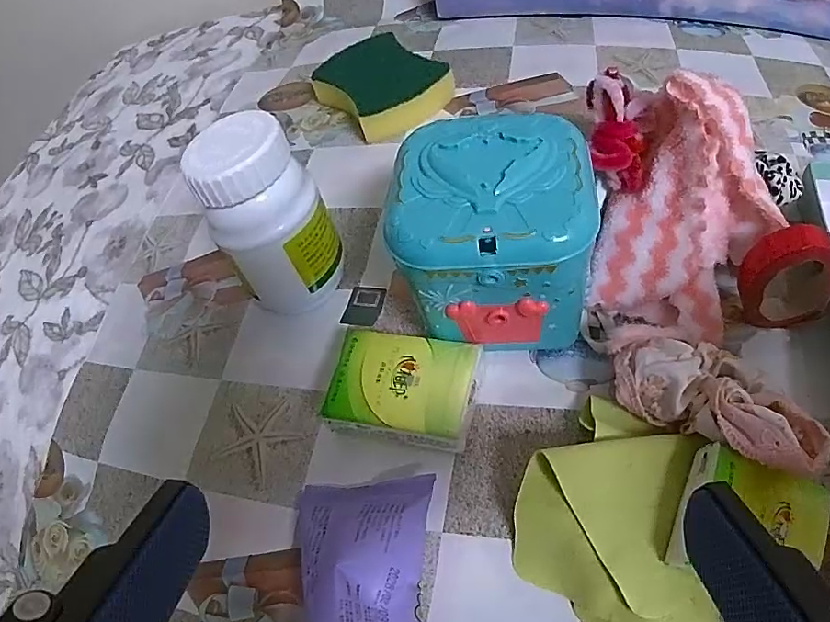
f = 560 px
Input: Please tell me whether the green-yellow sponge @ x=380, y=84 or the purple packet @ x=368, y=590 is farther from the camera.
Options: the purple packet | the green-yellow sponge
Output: the green-yellow sponge
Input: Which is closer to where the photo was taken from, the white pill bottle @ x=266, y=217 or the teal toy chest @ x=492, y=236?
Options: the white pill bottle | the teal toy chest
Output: the teal toy chest
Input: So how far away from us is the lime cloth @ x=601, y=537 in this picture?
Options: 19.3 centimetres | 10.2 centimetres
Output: 19.3 centimetres
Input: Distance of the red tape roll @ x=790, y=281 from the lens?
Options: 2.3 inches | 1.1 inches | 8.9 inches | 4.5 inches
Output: 8.9 inches
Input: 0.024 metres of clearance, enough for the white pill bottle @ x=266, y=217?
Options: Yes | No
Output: No
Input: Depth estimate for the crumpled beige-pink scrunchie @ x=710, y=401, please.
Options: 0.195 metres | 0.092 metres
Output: 0.195 metres
